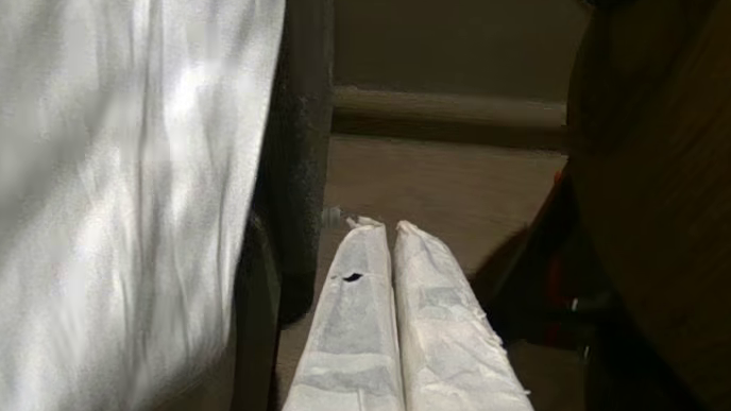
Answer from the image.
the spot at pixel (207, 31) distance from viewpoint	0.207 meters
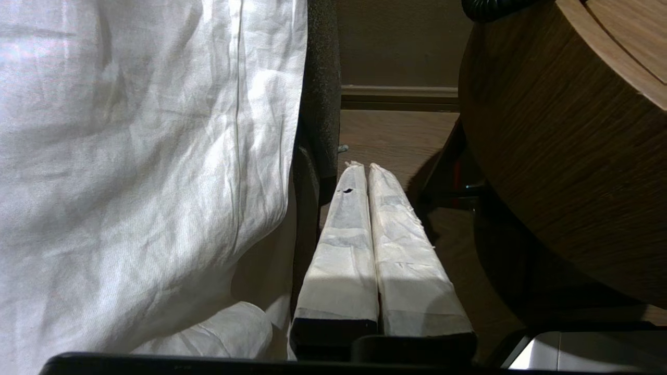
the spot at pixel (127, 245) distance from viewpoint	0.127 meters
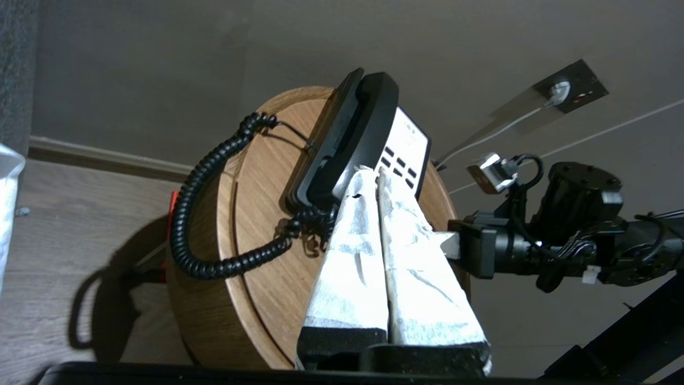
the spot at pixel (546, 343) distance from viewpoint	0.933 meters
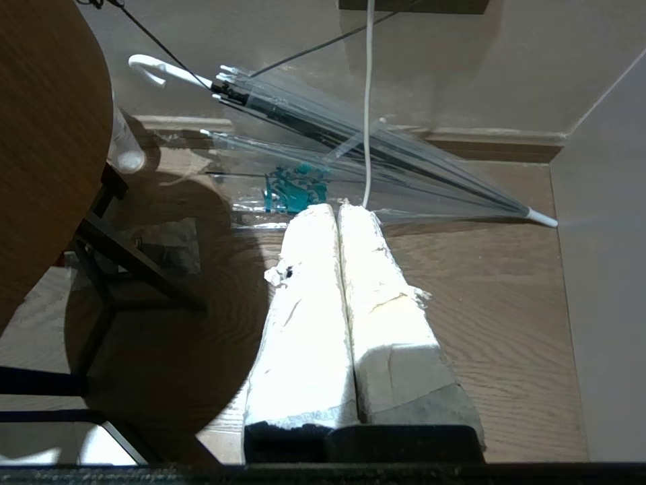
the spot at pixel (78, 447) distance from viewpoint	0.406 meters
